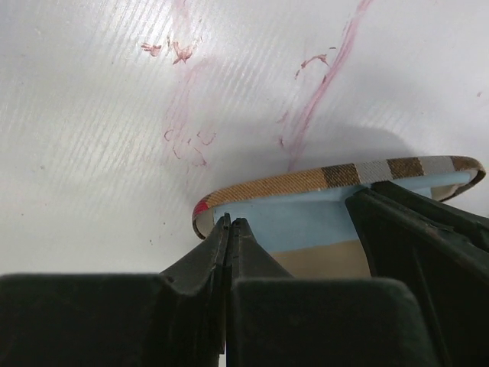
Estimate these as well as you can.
How far is it, along the gripper's heading, from the fingertips to the open plaid case at (306, 183) in centimeters? Use a full sentence.

Measured along the approach axis, the fingertips are short of the open plaid case at (306, 183) by 1.1 cm.

Is the gripper more to the left than the open plaid case at (306, 183) is?

Yes.

